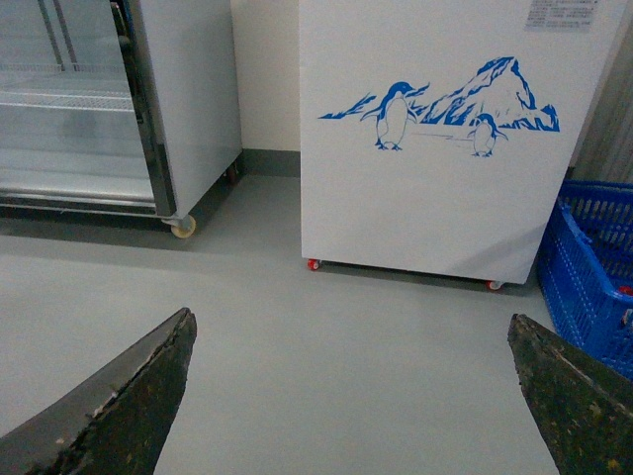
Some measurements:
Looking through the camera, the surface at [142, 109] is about 31.8 inches away.
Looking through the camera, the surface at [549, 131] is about 26.8 inches away.
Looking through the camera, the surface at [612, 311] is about 24.3 inches away.
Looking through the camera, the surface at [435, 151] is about 29.0 inches away.
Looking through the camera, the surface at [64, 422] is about 2.5 inches away.
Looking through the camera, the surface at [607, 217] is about 37.2 inches away.
